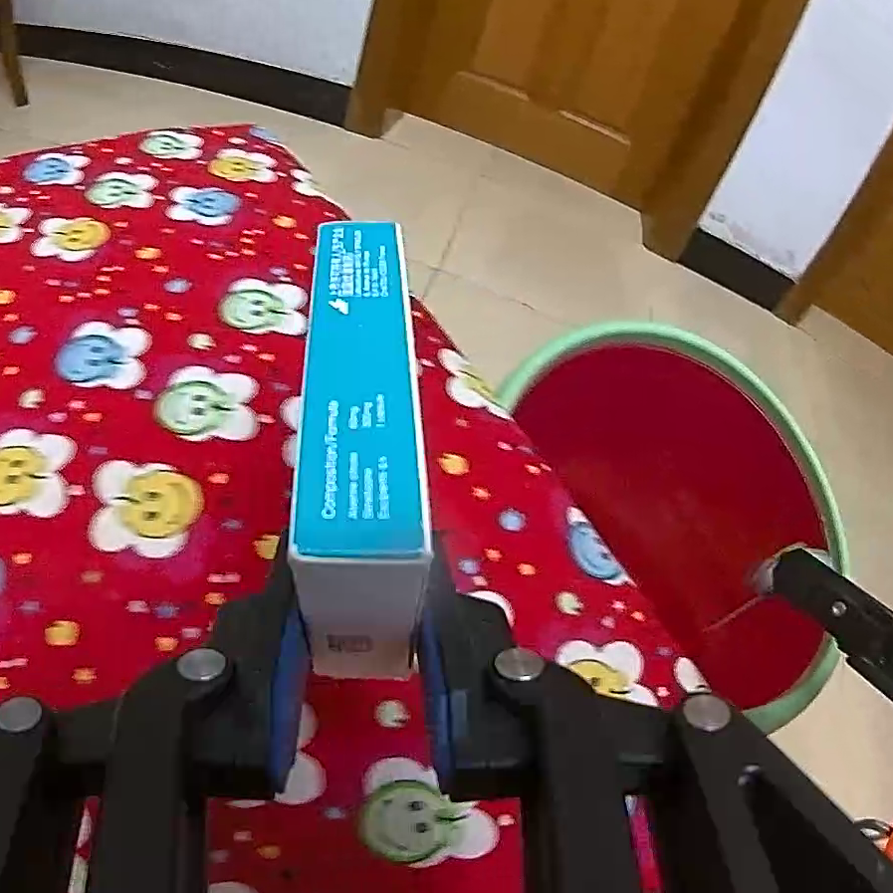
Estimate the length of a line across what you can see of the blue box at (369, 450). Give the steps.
True span ≈ 1.8 cm
Opposite edges: (296, 450), (425, 450)
Span in the image = 425 - 296 = 129 px
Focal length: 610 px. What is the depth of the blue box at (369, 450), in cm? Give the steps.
Distance from the camera = focal length × true span / span in the image = 610 × 1.8 / 129 = 8.5 cm
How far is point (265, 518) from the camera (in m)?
0.20
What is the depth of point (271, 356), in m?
0.24
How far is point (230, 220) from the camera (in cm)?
30.2
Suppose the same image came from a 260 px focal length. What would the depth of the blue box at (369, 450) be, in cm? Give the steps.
Distance from the camera = focal length × true span / span in the image = 260 × 1.8 / 129 = 3.6 cm
